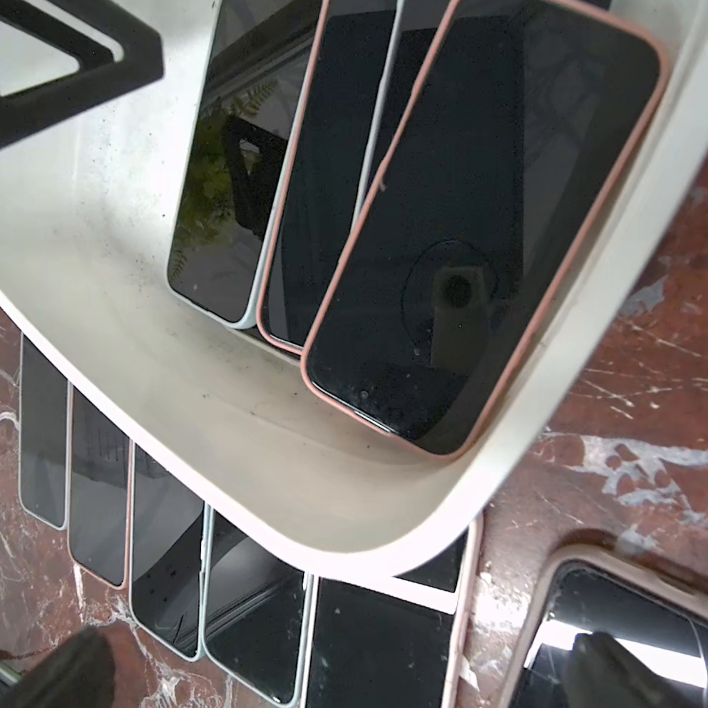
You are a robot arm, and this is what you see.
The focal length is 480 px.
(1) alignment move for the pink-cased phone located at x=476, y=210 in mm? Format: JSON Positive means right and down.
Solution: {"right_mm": 47, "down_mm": -60}
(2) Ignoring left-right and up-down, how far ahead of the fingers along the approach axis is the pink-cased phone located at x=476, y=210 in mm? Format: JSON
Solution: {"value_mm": 113}
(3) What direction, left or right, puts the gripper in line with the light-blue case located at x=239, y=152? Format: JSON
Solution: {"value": "left"}
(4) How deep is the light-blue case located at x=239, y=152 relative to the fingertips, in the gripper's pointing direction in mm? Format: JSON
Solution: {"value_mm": 196}
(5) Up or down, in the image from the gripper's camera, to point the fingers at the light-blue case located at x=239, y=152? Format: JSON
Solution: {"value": "up"}
